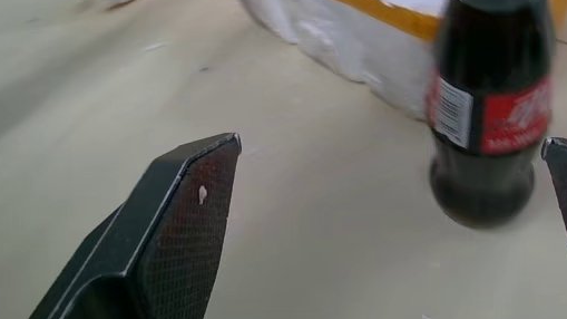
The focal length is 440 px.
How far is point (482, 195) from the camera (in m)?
0.221
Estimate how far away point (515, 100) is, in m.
0.173
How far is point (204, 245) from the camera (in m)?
0.077
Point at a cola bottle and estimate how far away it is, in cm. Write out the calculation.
Location: (490, 88)
Endpoints: (436, 39), (552, 45)
Size in pixels = sqrt((552 - 436)^2 + (45 - 39)^2) = 116 px
Physical size ≈ 4.4 cm
Distance = focal length * physical size / size in pixels = 440 * 4.4 / 116 = 16.7 cm
